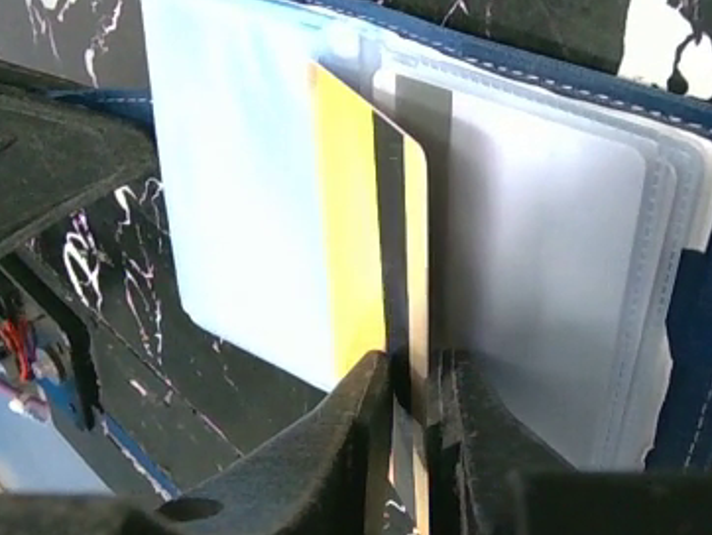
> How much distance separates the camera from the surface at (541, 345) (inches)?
I'd estimate 5.3 in.
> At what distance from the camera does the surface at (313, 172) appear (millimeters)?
Roughly 165 mm from the viewpoint.
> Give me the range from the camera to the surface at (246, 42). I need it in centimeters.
Maybe 16.3 cm.
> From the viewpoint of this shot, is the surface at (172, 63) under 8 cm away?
nope
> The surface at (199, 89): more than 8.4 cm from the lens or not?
yep
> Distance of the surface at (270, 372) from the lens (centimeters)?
It's roughly 23.4 cm from the lens.
